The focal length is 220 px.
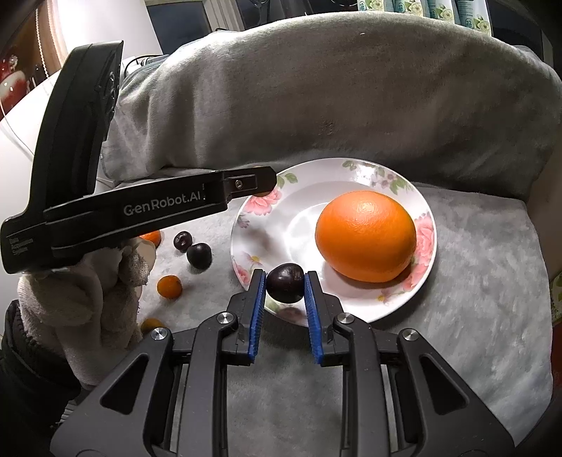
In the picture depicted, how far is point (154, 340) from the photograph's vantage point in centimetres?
6.0

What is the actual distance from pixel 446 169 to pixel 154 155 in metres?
0.441

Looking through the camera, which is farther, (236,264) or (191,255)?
(191,255)

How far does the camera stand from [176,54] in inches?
8.39

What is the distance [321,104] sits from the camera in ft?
0.660

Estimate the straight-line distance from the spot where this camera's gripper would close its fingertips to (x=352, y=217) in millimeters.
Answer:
59

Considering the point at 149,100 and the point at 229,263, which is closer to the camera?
the point at 229,263

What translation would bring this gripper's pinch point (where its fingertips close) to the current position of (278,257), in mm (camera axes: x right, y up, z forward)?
(-5, 5, 61)

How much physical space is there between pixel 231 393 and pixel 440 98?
312mm

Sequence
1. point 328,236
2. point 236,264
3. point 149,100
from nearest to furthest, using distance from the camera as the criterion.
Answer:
1. point 328,236
2. point 236,264
3. point 149,100

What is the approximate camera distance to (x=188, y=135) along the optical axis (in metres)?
0.296

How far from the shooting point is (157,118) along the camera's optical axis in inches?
10.34

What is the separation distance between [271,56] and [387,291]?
232mm

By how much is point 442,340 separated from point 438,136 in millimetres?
192

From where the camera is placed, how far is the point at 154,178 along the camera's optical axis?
391mm

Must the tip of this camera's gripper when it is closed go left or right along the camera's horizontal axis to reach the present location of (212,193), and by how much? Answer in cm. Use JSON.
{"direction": "left", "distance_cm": 2.9}

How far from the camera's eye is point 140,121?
0.280 metres

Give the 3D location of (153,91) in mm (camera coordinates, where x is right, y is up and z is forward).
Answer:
(-191, 192, 234)

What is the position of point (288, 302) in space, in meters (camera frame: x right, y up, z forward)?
(0.004, -0.047, 0.120)

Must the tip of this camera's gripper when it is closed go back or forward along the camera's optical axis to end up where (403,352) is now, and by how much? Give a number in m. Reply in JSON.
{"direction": "back", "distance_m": 0.072}

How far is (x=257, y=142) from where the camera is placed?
266 millimetres

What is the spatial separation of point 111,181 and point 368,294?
1.955ft

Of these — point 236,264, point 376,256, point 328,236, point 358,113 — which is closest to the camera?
point 376,256

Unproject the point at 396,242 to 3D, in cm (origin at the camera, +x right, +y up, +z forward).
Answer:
(6.9, -1.2, 11.7)

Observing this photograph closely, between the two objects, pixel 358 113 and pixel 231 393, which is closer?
pixel 231 393

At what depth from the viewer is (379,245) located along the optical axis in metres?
0.119

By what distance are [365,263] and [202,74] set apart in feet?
0.876
